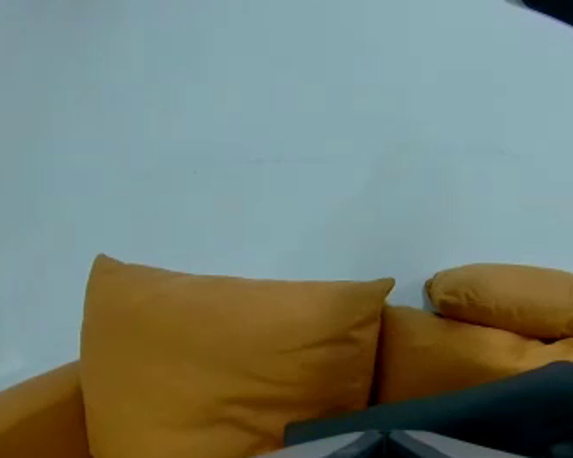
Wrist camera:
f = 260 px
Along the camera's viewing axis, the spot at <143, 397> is 0.325 meters out.
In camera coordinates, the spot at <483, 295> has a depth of 0.286 meters.
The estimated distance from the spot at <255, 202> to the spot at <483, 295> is 0.455 meters.
